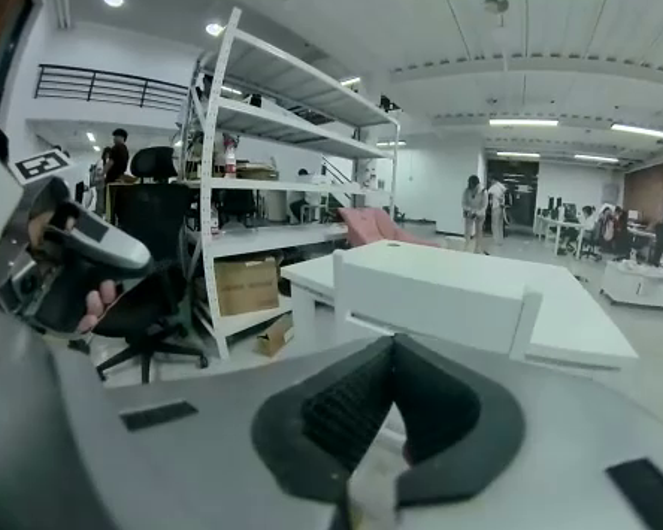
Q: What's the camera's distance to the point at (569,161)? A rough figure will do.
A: About 310 cm.
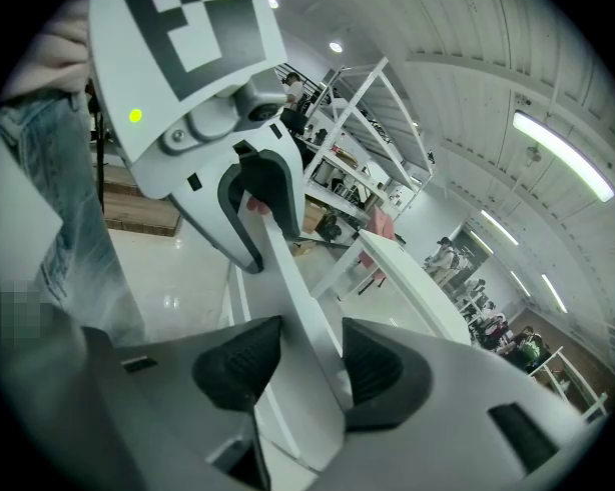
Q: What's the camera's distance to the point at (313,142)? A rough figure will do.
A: About 134 cm.
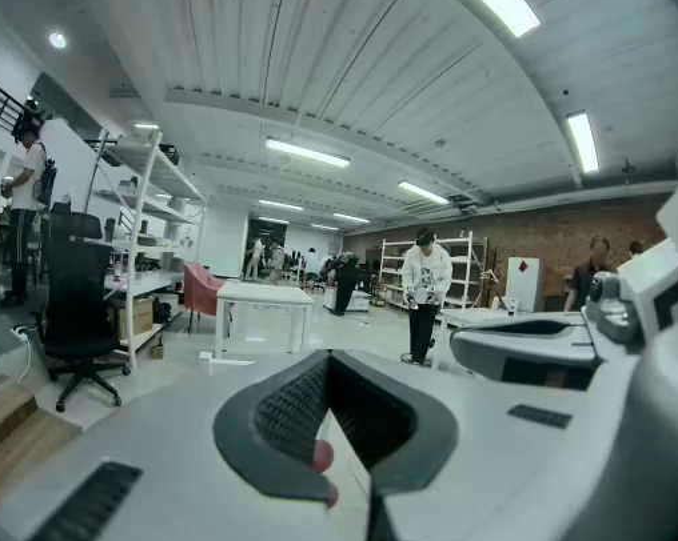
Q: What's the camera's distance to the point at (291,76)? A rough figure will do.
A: About 149 cm.
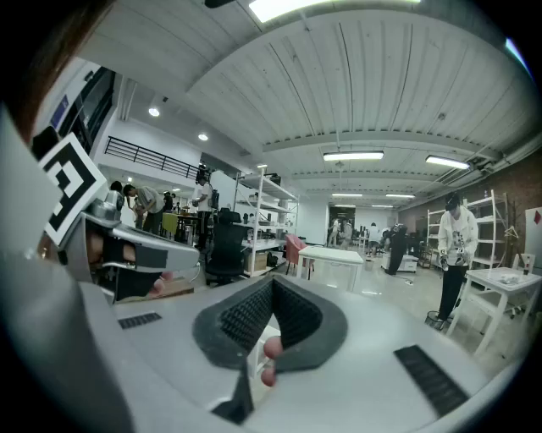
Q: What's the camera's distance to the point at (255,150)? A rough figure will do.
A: About 279 cm.
